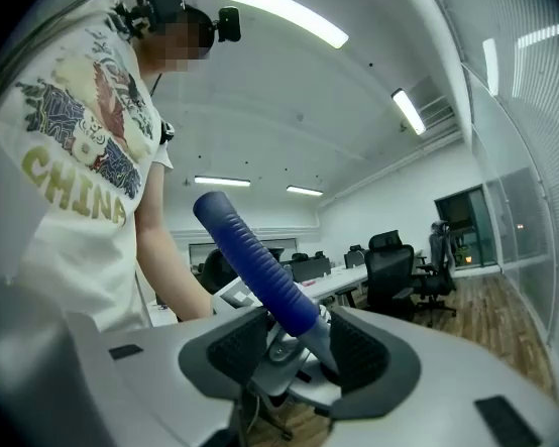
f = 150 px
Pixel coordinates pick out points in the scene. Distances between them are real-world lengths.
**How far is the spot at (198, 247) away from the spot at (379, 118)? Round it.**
~5.6 m.

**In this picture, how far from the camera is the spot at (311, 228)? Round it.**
~5.4 m.

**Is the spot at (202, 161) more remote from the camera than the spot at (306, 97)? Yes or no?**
Yes.

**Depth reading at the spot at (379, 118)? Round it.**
~2.5 m.

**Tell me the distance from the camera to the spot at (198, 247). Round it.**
~4.2 m.

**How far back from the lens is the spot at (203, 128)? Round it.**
~2.5 m.

